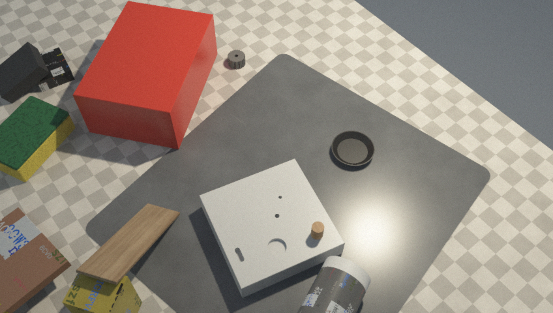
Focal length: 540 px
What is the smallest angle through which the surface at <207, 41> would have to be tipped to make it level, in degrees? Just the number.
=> 90
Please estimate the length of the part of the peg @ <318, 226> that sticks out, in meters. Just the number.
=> 0.02
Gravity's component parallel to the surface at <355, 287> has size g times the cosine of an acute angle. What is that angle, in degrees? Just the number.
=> 54
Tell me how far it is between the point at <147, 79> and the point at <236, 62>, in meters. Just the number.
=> 0.17
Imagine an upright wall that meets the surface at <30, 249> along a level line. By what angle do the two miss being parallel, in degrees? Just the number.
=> 78
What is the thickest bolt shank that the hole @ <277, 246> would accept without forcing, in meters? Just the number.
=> 0.02
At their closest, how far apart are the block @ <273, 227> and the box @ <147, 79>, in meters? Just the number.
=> 0.10
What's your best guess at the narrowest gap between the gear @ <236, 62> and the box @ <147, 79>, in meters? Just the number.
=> 0.02
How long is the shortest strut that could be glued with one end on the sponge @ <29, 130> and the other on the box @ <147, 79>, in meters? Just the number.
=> 0.02
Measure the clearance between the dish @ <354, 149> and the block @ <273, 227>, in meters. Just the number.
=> 0.06
